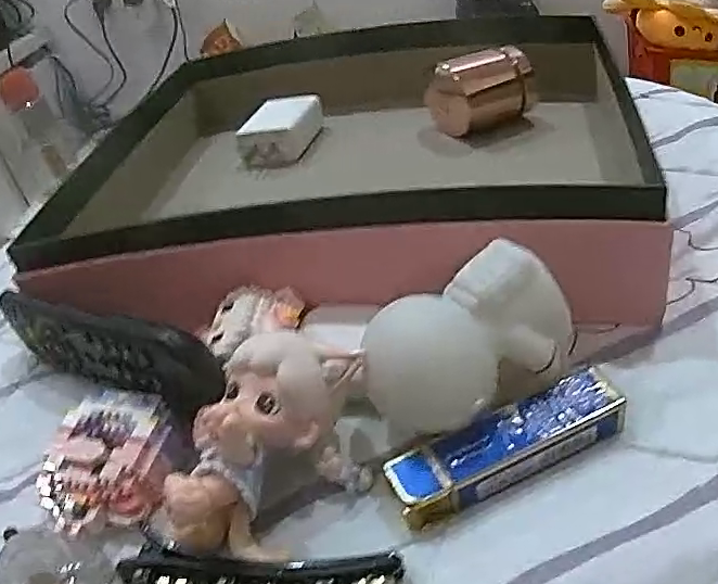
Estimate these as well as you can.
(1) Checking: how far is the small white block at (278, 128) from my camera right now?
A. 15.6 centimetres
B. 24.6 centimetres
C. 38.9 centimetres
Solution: C
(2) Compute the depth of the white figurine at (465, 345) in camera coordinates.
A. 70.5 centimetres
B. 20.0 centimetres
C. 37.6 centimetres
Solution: B
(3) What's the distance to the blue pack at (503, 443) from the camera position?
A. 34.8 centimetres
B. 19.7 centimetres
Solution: B
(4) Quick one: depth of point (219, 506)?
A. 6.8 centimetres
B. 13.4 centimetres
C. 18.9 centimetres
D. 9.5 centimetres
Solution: C
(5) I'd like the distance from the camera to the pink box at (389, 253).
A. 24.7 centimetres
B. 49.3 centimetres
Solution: A
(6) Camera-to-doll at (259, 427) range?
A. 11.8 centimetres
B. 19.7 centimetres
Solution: B
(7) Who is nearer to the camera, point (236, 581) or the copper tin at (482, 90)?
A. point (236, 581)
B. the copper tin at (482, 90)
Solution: A
